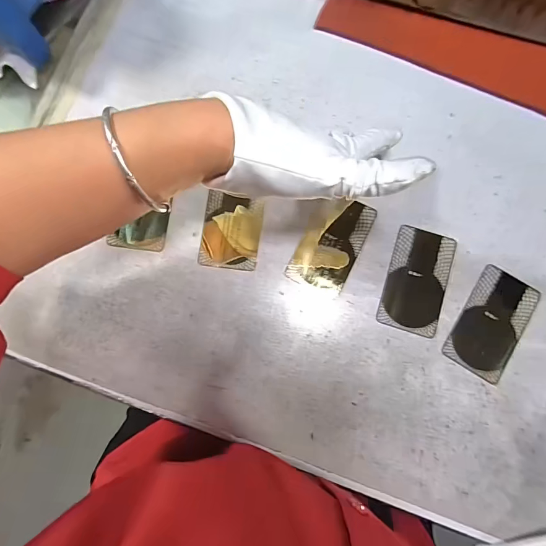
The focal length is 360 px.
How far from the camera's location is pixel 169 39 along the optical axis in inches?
13.59

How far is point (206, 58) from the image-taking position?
0.34 meters

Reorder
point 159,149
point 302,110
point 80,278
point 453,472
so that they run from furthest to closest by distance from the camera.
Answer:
point 302,110
point 80,278
point 453,472
point 159,149

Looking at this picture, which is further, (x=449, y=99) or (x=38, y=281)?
(x=449, y=99)

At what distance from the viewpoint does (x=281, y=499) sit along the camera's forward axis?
196 mm

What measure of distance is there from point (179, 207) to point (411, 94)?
0.766 ft

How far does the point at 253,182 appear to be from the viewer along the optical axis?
0.661ft

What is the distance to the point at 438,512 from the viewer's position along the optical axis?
0.27m

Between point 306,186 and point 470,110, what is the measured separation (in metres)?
0.23

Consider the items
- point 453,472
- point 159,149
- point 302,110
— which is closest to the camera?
point 159,149

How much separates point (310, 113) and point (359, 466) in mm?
299

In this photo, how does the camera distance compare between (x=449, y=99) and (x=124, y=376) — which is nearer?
(x=124, y=376)

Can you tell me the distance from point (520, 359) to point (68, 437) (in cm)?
109.2

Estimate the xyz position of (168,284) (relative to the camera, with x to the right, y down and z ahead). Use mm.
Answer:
(-87, 9, 301)

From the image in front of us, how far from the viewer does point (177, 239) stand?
0.31 m

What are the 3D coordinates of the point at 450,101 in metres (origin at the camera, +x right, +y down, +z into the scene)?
(0.163, -0.157, 0.333)

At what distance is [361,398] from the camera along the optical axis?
0.28 m

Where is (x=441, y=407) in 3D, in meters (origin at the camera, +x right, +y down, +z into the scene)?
(0.131, 0.104, 0.282)

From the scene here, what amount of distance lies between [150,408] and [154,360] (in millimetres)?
36

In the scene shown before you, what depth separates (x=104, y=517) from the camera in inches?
6.32

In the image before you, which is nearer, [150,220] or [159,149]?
[159,149]

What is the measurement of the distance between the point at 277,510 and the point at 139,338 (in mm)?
169

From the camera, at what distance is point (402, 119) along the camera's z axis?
0.33 meters
